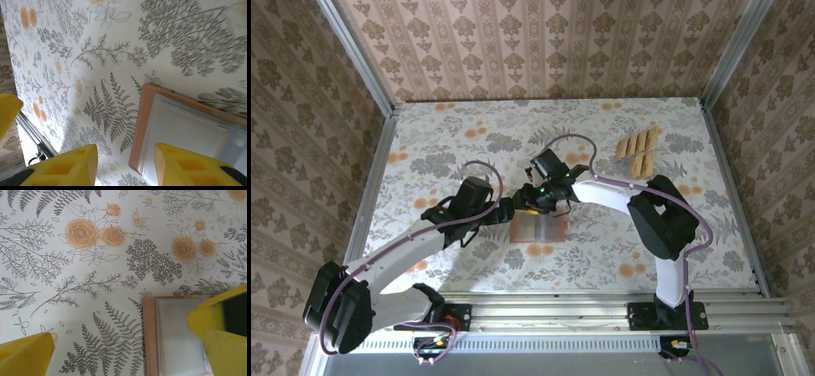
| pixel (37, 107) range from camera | 36.3 centimeters |
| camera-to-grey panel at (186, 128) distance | 11.7 centimeters |
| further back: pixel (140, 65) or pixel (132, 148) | pixel (132, 148) |
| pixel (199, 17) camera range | 10.0 centimeters |
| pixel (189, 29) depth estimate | 10.6 centimeters |
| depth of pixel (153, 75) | 13.5 centimeters |
